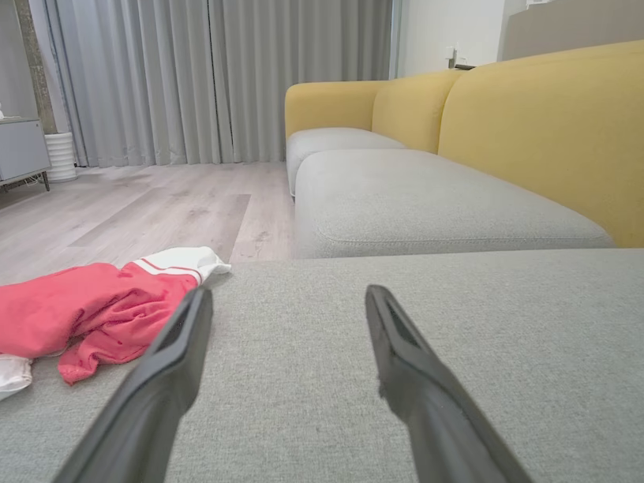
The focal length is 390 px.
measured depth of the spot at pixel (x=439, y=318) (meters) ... 0.332
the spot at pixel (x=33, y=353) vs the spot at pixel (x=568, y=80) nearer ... spot at pixel (x=33, y=353)
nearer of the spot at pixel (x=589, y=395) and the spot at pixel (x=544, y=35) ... spot at pixel (x=589, y=395)
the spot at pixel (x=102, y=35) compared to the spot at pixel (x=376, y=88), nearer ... spot at pixel (x=376, y=88)
